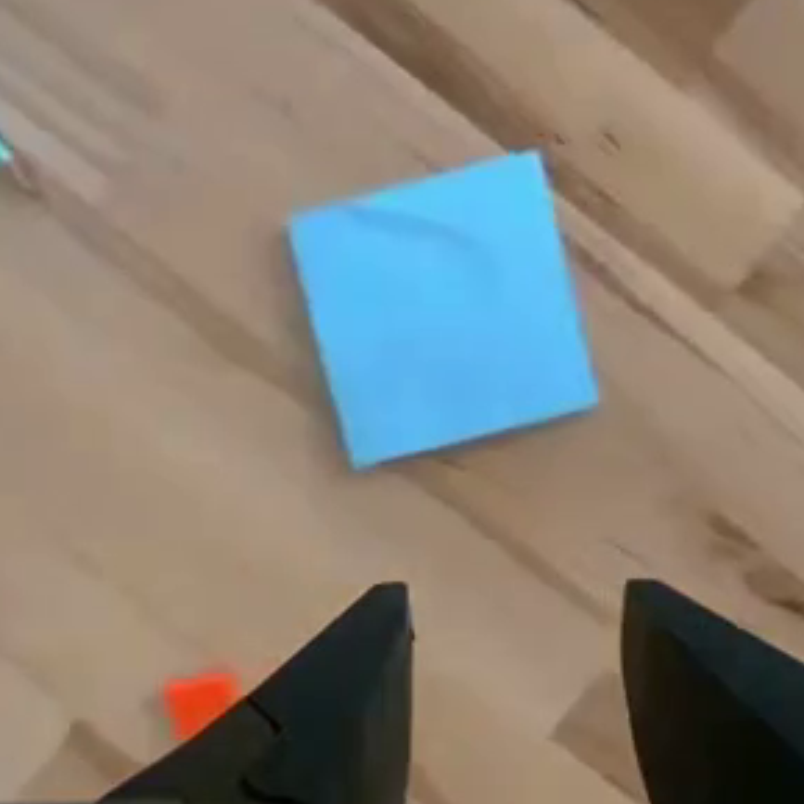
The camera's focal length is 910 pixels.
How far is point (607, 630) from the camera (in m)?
0.28
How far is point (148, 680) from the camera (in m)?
0.28
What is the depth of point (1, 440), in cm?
27.6
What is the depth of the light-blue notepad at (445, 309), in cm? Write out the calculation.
True span ~ 7.8 cm
Opposite edges: (314, 344), (572, 276)
Span in the image = sqrt((572 - 314)**2 + (344 - 276)**2) = 267 px
Distance = focal length * true span / span in the image = 910 * 7.8 / 267 = 26.6 cm
